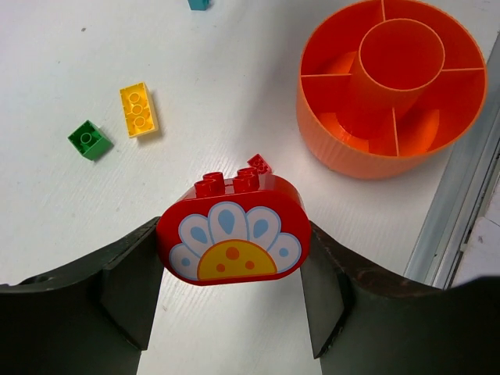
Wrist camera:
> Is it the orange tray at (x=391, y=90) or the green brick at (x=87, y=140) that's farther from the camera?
The green brick.
